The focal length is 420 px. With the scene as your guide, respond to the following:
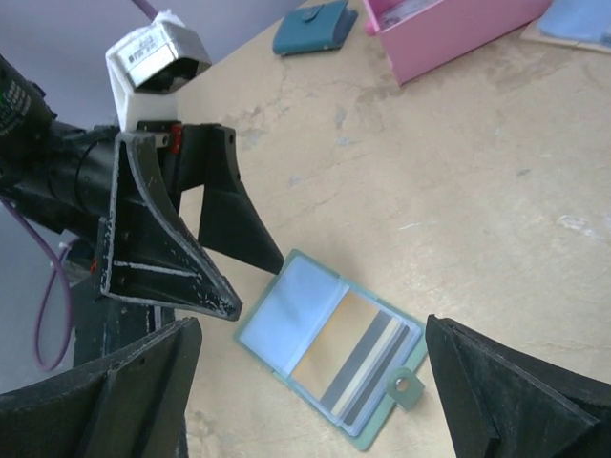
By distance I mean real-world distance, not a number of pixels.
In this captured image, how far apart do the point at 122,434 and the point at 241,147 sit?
48.6 cm

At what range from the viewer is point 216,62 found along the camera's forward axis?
0.719 meters

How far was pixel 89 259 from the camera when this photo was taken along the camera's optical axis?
0.559 metres

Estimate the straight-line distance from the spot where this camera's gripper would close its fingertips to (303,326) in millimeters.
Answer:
221

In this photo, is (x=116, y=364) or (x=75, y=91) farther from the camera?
(x=75, y=91)

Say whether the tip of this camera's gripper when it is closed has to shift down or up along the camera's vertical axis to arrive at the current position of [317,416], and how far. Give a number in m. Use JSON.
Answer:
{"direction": "down", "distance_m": 0.112}

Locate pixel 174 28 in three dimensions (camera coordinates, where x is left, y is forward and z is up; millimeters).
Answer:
(78, 247, 119)

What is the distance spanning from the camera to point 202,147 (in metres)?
0.319

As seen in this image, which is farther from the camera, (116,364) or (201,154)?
(201,154)

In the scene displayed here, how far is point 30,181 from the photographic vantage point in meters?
0.284

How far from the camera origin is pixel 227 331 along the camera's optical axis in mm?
411

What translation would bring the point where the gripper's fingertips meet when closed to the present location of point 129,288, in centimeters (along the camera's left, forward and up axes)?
(11.2, 11.5, 0.0)

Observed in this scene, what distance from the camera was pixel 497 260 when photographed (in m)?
0.319

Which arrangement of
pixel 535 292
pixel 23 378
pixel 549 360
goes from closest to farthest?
pixel 549 360, pixel 535 292, pixel 23 378

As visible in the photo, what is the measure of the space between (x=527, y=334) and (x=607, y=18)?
0.306m

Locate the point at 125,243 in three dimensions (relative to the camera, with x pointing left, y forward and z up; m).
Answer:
(0.109, 0.254, -0.009)

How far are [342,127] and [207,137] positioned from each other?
200 millimetres

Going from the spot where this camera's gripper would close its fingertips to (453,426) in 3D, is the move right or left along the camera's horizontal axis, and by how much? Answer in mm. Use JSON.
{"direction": "right", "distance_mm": 41}

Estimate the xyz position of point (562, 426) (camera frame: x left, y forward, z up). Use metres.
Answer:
(-0.042, 0.065, -0.032)

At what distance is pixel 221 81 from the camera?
65.8cm

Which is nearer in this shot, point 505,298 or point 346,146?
point 505,298

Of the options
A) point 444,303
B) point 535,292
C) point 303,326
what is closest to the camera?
point 535,292

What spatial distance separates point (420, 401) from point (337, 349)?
0.073 metres

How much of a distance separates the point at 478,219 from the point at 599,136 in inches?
4.61

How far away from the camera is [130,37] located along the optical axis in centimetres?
24.9

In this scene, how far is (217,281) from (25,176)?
0.501ft

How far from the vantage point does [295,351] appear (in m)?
0.353
